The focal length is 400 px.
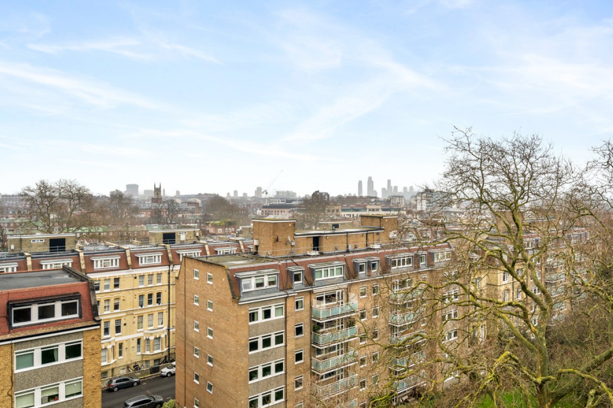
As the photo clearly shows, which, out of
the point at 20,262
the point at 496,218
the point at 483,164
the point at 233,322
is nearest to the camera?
the point at 483,164

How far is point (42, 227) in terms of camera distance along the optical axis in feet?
205

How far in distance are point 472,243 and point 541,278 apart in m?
7.15

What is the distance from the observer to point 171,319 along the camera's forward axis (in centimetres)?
3855

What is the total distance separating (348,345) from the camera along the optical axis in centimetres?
2528

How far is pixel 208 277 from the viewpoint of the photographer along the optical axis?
80.5 feet

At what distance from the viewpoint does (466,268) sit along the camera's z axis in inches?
565

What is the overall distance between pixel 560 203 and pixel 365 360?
54.3 feet

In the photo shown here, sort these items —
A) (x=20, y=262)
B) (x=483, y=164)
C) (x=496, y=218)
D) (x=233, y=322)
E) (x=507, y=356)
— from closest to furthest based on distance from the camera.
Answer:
(x=507, y=356) < (x=483, y=164) < (x=496, y=218) < (x=233, y=322) < (x=20, y=262)

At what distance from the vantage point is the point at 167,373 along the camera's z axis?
35811 millimetres

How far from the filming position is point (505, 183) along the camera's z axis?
15334 millimetres

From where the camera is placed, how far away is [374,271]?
2847 cm

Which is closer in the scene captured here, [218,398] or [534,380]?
[534,380]

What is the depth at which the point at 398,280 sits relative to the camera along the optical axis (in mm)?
20656

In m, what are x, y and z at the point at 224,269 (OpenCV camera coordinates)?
(-4.59, 3.70, 22.75)

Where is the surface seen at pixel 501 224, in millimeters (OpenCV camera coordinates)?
(15409, 1599, 31810)

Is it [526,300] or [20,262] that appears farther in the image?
[20,262]

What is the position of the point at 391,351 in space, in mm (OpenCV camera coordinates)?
(3192, 5514, 15043)

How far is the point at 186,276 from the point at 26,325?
408 inches

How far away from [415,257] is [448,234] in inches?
587

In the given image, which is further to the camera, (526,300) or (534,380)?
(526,300)

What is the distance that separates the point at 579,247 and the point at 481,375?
6246mm

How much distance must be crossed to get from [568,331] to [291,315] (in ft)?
51.2
